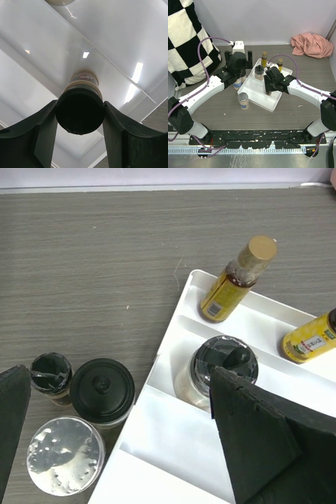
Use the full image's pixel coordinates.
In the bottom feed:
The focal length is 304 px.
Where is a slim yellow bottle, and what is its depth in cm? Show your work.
Position in the image: (237, 283)
Edges: (225, 268), (250, 288)
Apparent size = sqrt((250 - 225)^2 + (288 - 268)^2) = 32 px
Real size: about 3.5 cm
Distance = focal length * real size / apparent size = 304 * 3.5 / 32 = 33.2 cm
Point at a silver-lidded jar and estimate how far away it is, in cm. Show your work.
Position in the image: (63, 455)
Edges: (26, 456), (104, 456)
Apparent size = 104 - 26 = 78 px
Real size: about 5.8 cm
Distance = focal length * real size / apparent size = 304 * 5.8 / 78 = 22.6 cm
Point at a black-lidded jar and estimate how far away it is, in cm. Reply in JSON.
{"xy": [103, 389], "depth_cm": 28.0}
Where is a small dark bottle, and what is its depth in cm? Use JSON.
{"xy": [50, 373], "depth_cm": 28.9}
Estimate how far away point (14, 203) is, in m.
0.484
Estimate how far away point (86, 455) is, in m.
0.227
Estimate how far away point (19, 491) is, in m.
0.349
